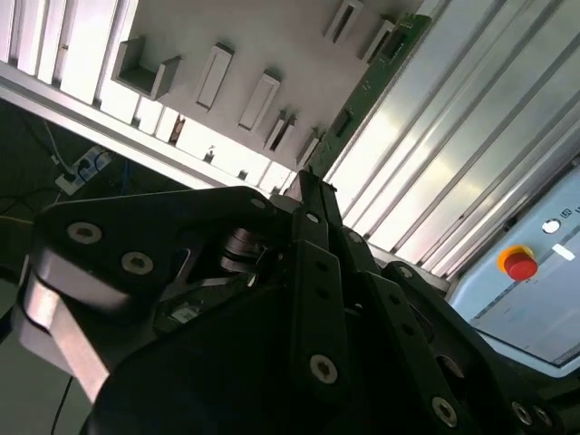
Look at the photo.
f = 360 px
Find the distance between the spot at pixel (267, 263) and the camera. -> ~11.7 cm
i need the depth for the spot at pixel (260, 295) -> ~8.4 cm
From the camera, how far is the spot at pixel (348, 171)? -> ~38.0 cm
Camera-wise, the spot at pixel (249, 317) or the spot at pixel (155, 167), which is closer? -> the spot at pixel (249, 317)
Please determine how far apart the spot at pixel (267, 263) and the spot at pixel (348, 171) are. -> ~27.9 cm
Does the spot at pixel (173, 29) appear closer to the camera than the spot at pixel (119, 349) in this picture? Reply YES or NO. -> NO
